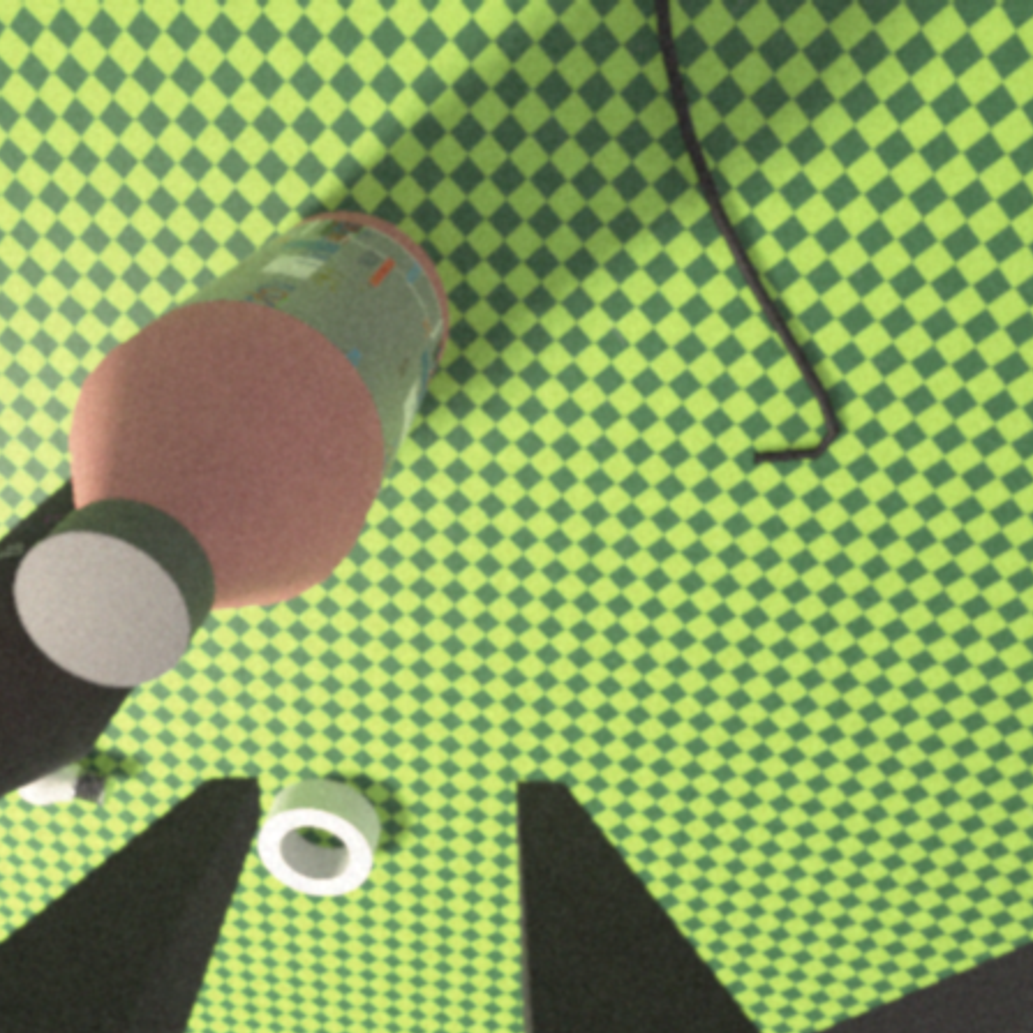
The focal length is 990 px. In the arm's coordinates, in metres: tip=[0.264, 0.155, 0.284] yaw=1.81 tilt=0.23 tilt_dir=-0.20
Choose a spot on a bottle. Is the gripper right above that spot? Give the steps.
Bottle: pixel (234, 444)
Where the gripper would land: (521, 306)
Offset right in the picture ≈ -0.043 m
Offset up in the picture ≈ 0.012 m (as if seen from straight overhead; perspective puts the point's pixel below the landing spot)
Picture right, in the arm's axes = (cos(yaw), sin(yaw)) = (cos(1.81), sin(1.81)) = (-0.237, 0.972)
Picture up, in the arm's axes = (-sin(yaw), cos(yaw)) = (-0.972, -0.237)
Move = offset right · picture right + offset up · picture up = -0.043 · (-0.237, 0.972) + 0.012 · (-0.972, -0.237) = (-0.001, -0.045) m
New position = tip + move = (0.264, 0.155) + (-0.001, -0.045) = (0.263, 0.110) m
Length of the move = √((-0.001)² + (-0.045)²) = 0.045 m
Lined up (within 0.02 m)? 0.045 ≥ 0.02, so no
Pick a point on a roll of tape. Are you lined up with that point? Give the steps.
Roll of tape: pixel (310, 858)
Where the gripper would land: (521, 306)
Offset right in the picture ≈ -0.089 m
Offset up in the picture ≈ -0.244 m
Picture right, in the arm's axes = (cos(yaw), sin(yaw)) = (cos(1.81), sin(1.81)) = (-0.237, 0.972)
Picture up, in the arm's axes = (-sin(yaw), cos(yaw)) = (-0.972, -0.237)
Move = offset right · picture right + offset up · picture up = -0.089 · (-0.237, 0.972) + (-0.244) · (-0.972, -0.237) = (0.258, -0.029) m
New position = tip + move = (0.264, 0.155) + (0.258, -0.029) = (0.522, 0.126) m
Length of the move = √(0.258² + (-0.029)²) = 0.260 m
Lined up (within 0.02 m)? 0.260 ≥ 0.02, so no
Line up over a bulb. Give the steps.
Bulb: pixel (72, 786)
Where the gripper would land: (521, 306)
Offset right in the picture ≈ -0.188 m
Offset up in the picture ≈ -0.204 m
Picture right, in the arm's axes = (cos(yaw), sin(yaw)) = (cos(1.81), sin(1.81)) = (-0.237, 0.972)
Picture up, in the arm's axes = (-sin(yaw), cos(yaw)) = (-0.972, -0.237)
Move = offset right · picture right + offset up · picture up = -0.188 · (-0.237, 0.972) + (-0.204) · (-0.972, -0.237) = (0.243, -0.134) m
New position = tip + move = (0.264, 0.155) + (0.243, -0.134) = (0.507, 0.021) m
Length of the move = √(0.243² + (-0.134)²) = 0.277 m
Lined up already (within 0.02 m)? 0.277 ≥ 0.02, so no
